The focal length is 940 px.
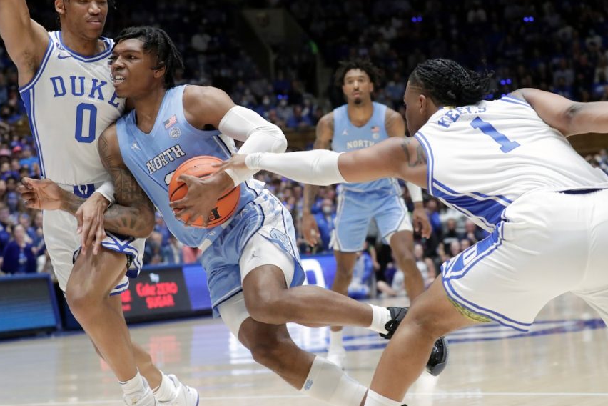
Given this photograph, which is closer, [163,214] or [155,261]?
[163,214]

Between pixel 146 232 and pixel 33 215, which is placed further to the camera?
pixel 33 215

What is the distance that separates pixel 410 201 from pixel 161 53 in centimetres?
1253

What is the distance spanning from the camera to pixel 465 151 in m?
3.59

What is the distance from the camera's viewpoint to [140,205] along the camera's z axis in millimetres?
4727

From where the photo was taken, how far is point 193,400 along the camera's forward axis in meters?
5.00

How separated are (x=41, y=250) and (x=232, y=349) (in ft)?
15.7

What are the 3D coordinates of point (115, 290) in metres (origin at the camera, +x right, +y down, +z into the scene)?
(-0.99, 0.46, 4.93)

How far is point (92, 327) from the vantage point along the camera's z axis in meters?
4.53

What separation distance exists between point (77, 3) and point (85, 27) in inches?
5.2

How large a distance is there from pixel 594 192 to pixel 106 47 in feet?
9.25

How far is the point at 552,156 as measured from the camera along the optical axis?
11.7ft

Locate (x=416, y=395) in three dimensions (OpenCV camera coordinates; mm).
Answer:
(699, 1195, 5830)

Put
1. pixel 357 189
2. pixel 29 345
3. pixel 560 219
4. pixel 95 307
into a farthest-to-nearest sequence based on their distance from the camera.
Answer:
pixel 29 345, pixel 357 189, pixel 95 307, pixel 560 219

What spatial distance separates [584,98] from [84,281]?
57.0 ft

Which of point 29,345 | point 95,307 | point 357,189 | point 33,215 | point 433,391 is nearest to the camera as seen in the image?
point 95,307

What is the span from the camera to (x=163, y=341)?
413 inches

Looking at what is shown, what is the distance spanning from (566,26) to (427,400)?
62.6 feet

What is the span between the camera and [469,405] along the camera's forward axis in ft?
17.5

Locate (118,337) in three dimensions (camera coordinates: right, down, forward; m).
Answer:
(-0.90, 0.65, 4.57)

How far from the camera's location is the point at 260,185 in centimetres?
488

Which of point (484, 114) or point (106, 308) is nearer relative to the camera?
point (484, 114)

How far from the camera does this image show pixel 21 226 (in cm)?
1252
